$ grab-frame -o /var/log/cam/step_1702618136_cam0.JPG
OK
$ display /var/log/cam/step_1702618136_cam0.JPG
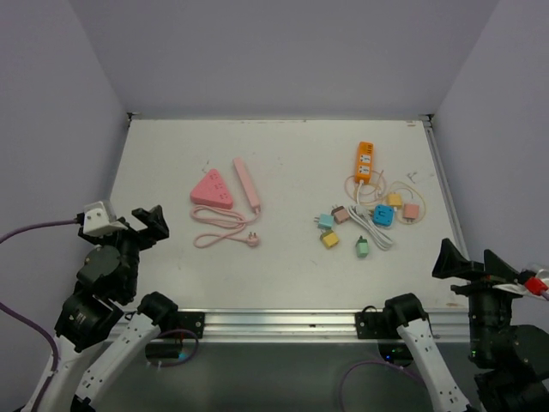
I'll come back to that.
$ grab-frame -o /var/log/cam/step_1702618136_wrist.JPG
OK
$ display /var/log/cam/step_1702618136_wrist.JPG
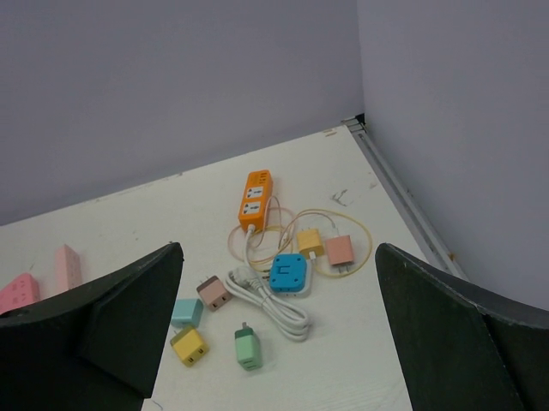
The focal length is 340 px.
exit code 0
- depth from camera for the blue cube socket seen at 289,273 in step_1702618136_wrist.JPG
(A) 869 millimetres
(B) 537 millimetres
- (B)
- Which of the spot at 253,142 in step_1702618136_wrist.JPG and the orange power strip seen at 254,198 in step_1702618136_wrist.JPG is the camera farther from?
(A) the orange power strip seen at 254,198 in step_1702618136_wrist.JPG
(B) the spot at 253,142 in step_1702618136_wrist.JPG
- (B)
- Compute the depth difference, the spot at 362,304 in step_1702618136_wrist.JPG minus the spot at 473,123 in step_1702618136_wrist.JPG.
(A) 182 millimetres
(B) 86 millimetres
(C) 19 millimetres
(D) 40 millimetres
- (B)
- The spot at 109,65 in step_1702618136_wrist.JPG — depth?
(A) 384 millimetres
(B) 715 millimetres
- (B)
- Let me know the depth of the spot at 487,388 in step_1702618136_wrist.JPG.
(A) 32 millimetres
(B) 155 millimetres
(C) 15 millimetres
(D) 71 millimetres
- (D)
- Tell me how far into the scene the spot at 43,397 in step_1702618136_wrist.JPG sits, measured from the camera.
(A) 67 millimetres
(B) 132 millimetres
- (A)
